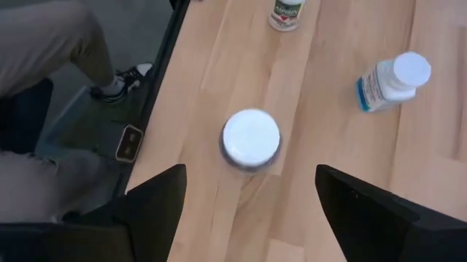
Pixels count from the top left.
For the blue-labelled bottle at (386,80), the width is 51 mm.
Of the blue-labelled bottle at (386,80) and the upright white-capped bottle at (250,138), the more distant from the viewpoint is the blue-labelled bottle.
